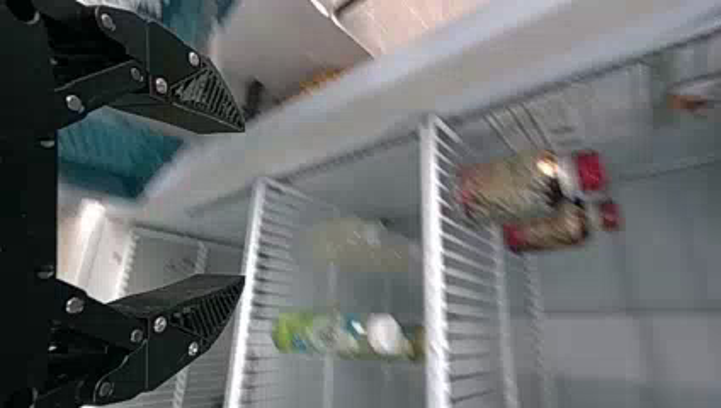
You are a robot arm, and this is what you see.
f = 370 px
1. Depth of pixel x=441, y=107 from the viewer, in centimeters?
38.0
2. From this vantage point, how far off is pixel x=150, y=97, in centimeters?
11.9
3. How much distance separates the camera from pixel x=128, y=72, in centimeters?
10.9
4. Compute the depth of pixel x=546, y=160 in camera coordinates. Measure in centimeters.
32.3
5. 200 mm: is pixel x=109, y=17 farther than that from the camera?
no
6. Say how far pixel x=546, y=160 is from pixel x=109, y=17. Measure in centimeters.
31.9
